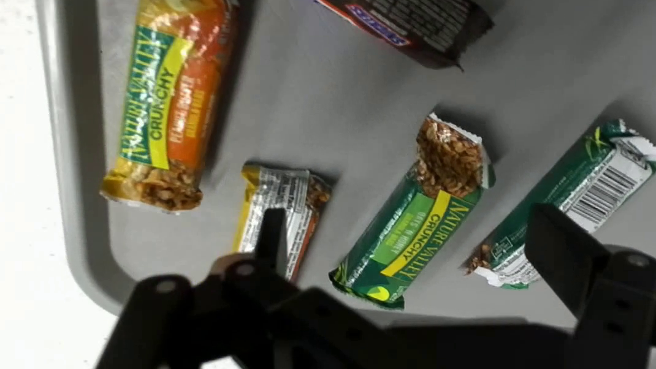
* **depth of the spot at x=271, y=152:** 25 centimeters.
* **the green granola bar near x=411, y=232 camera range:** 26 centimeters.
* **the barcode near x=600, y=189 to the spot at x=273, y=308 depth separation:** 16 centimeters.
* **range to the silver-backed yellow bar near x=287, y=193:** 25 centimeters.
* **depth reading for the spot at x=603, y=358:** 8 centimeters.
